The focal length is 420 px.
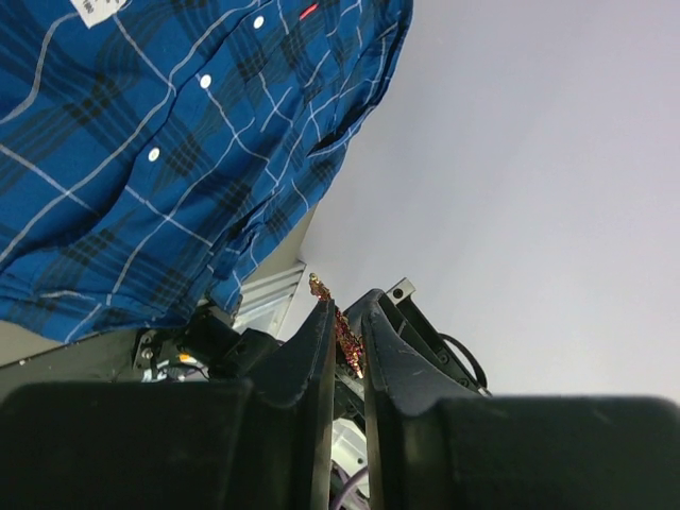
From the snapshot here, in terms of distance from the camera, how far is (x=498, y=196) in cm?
68.1

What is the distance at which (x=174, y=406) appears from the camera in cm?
3.2

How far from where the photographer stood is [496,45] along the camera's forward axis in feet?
2.124

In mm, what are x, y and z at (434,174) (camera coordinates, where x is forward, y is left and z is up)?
(714, -152, 139)

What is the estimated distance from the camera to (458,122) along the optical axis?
0.686 m

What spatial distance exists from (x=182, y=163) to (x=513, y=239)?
0.521 m

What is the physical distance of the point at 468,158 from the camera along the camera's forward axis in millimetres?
689

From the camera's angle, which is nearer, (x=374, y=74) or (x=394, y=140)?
(x=374, y=74)

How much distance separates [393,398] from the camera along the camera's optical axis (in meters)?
0.064

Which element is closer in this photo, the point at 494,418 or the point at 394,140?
the point at 494,418

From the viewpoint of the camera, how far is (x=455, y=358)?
10.06 inches

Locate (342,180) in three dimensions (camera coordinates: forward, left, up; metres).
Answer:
(0.776, 0.005, 0.141)

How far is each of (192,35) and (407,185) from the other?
454 mm

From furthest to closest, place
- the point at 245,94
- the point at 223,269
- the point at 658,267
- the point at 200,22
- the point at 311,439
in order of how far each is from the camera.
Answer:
the point at 658,267 → the point at 223,269 → the point at 245,94 → the point at 200,22 → the point at 311,439

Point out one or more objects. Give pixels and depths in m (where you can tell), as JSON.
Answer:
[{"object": "brooch", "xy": [342, 328]}, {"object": "garment", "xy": [160, 139], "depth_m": 0.368}]

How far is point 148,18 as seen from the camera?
1.017ft

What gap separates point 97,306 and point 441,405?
43.4 centimetres

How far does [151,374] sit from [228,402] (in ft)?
1.870
